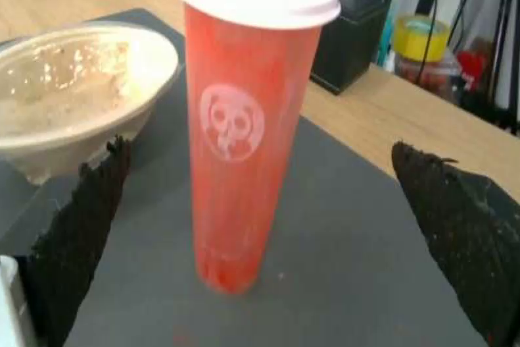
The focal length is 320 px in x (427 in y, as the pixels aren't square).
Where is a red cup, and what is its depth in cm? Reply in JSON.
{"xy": [248, 73], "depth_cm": 16.1}
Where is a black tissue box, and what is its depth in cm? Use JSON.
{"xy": [348, 43], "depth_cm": 46.4}
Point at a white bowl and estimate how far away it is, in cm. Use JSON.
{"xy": [39, 106], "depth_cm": 33.6}
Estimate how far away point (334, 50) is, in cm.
47.5
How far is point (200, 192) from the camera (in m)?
0.21
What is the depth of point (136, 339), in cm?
24.5
